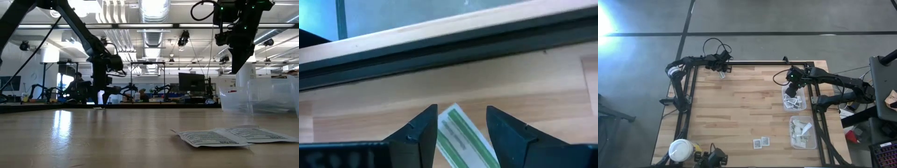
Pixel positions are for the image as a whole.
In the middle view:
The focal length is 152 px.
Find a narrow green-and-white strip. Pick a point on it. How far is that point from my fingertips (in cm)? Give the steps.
Where the fingertips would meet: at (463, 111), depth ≈ 11.0 cm
Narrow green-and-white strip: at (459, 137), depth ≈ 12.0 cm
Ahead = object depth − fingertip depth = 12.0 − 11.0 = 1.0 cm
Right of the fingertips ≈ -0.2 cm
Down from the fingertips ≈ 2.2 cm
Total distance = √(ahead² + right² + down²) = √(1.0² + (-0.2)² + 2.2²) = 2.4 cm
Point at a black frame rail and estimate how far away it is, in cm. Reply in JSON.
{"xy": [448, 44], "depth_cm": 11.0}
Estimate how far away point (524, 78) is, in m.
0.12
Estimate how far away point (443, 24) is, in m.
0.12
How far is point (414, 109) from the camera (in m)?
0.13
